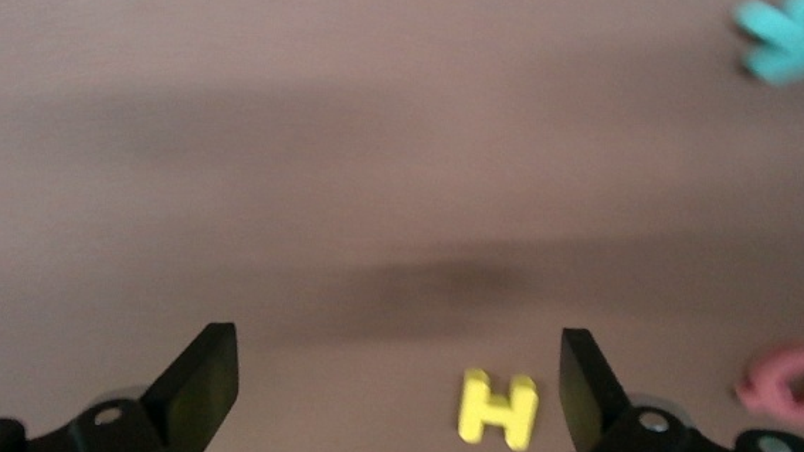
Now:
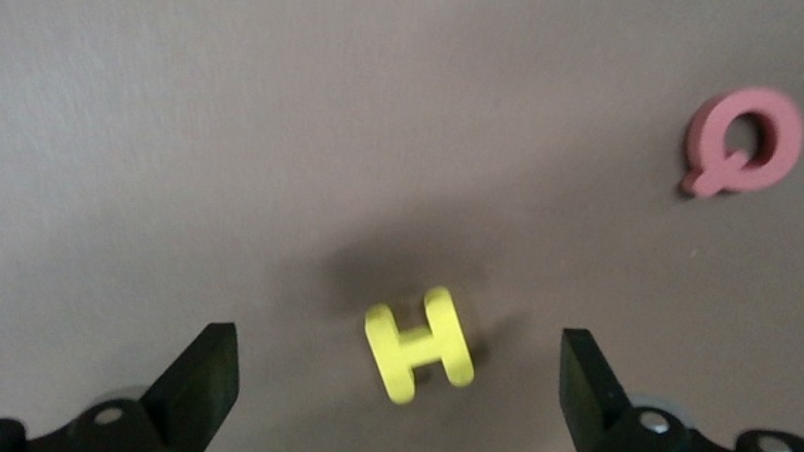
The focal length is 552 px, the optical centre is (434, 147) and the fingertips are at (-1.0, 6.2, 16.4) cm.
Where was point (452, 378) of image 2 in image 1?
[510, 443]
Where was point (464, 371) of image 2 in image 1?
[519, 441]
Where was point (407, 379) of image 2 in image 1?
[477, 428]
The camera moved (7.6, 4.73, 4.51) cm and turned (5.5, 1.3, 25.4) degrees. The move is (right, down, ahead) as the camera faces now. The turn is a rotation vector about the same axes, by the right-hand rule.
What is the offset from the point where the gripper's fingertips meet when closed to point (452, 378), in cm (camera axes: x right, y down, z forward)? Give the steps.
Match in image 1: (510, 443)
Lens distortion: small
With the camera's turn undone = (510, 443) rotated by (-5.5, -1.3, -25.4) degrees = (639, 448)
Disparity in x = 639 - 452 = 187 px
Pixels from centre = 639 - 434 = 205 px
Depth = (focal length * move right - pixels from centre * move ahead) / disparity = (552 * 7.6 - 205 * 4.51) / 187 = (4195.2 - 924.55) / 187 = 3270.65 / 187 = 17.5 cm
Right of the camera = (x - centre x) * depth / focal length = (452 - 434) * 17.5 / 552 = 0.6 cm
Down from the camera = (y - centre y) * depth / focal length = (378 - 147) * 17.5 / 552 = 7.3 cm
Offset = (right, down, depth) - fingertips = (0.6, 7.3, 17.5) - (-1.0, 6.2, 16.4) = (1.6, 1.1, 1.1) cm
Would closing now pinch that exact spot? maybe
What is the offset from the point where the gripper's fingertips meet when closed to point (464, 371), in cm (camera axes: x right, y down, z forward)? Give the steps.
Match in image 1: (519, 441)
Lens distortion: small
With the camera's turn undone = (519, 441) rotated by (-5.5, -1.3, -25.4) degrees = (646, 442)
Disparity in x = 646 - 464 = 182 px
Pixels from centre = 646 - 434 = 212 px
Depth = (focal length * move right - pixels from centre * move ahead) / disparity = (552 * 7.6 - 212 * 4.51) / 182 = (4195.2 - 956.12) / 182 = 3239.08 / 182 = 17.8 cm
Right of the camera = (x - centre x) * depth / focal length = (464 - 434) * 17.8 / 552 = 1.0 cm
Down from the camera = (y - centre y) * depth / focal length = (371 - 147) * 17.8 / 552 = 7.2 cm
Offset = (right, down, depth) - fingertips = (1.0, 7.2, 17.8) - (-1.0, 6.2, 16.4) = (2.0, 1.0, 1.4) cm
Would closing now pinch that exact spot? maybe
